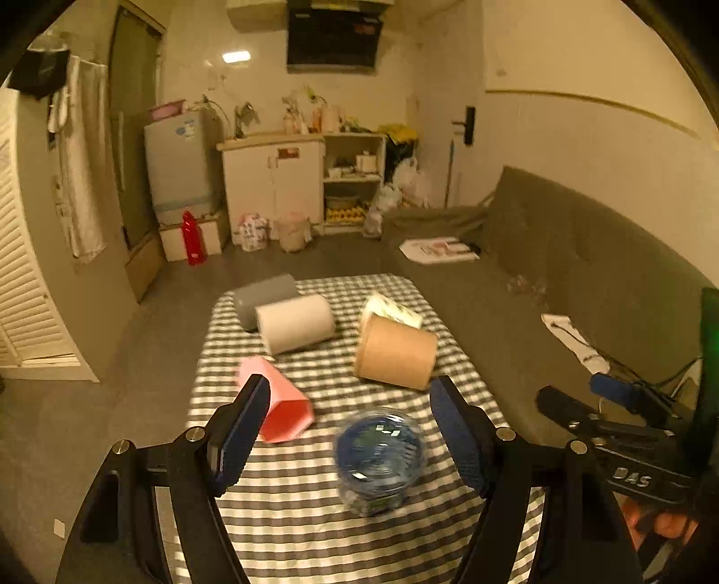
What does the brown paper cup at (395, 353) measure across, in millimetres? A rough figure will do. Just the number.

87

At what distance from the camera does the brown paper cup at (395, 353) appear, in millimetres? A rough figure will do. Just the number.

302

